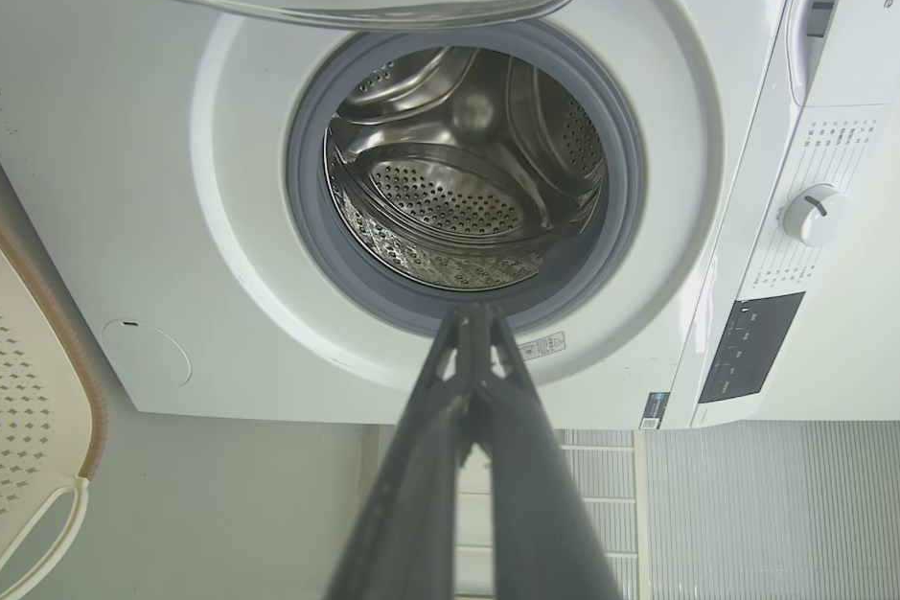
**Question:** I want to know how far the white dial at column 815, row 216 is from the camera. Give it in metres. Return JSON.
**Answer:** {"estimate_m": 0.429}

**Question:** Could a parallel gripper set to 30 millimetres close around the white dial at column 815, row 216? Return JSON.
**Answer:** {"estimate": false}

